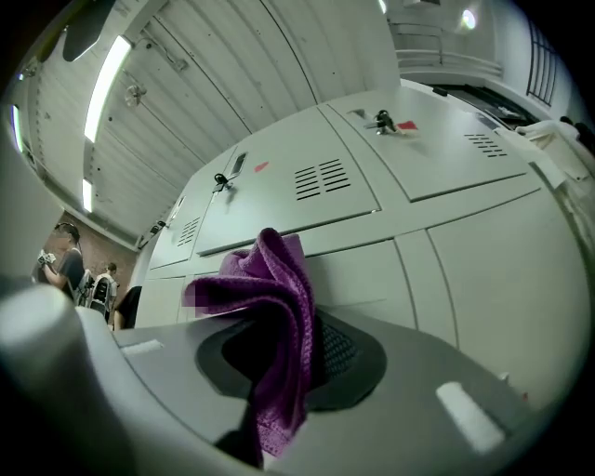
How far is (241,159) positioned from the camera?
0.32 meters

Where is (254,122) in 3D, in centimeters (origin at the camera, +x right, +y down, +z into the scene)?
(-43.2, -118.1, 120.4)

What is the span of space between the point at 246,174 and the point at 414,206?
0.917 feet

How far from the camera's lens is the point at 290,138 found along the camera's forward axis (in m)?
0.27

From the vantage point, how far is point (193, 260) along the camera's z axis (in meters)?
0.21

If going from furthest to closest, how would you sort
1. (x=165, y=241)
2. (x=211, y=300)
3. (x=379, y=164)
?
(x=165, y=241)
(x=379, y=164)
(x=211, y=300)

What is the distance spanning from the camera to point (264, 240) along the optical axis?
0.10 m

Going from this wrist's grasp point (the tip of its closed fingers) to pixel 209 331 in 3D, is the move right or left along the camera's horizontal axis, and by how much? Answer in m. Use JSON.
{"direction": "left", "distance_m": 0.036}

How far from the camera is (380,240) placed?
0.11 meters

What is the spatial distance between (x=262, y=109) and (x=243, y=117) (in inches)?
8.71

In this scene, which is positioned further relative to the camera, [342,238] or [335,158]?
[335,158]

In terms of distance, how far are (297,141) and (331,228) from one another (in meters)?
0.22

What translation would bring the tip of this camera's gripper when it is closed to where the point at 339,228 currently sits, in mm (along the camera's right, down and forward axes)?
(50, -60, 28)

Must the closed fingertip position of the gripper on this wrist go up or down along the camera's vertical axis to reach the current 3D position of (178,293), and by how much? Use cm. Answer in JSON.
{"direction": "down", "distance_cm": 4.8}

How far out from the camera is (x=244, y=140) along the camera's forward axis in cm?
41.3

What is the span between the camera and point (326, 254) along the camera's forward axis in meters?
0.13

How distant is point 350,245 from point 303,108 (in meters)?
1.61

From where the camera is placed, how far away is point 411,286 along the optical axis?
0.285ft

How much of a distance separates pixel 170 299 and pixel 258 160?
329mm

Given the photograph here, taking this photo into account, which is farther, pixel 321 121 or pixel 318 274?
pixel 321 121

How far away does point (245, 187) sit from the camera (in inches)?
9.40

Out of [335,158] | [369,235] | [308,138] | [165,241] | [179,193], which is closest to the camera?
[369,235]

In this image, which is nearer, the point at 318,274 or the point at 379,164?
the point at 318,274

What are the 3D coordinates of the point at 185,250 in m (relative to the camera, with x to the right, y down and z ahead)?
(-0.223, 0.031, 0.242)

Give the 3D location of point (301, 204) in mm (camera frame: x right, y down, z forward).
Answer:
(7, -38, 167)

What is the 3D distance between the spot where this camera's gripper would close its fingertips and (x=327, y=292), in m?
0.04

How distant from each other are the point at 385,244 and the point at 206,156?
80.99 inches
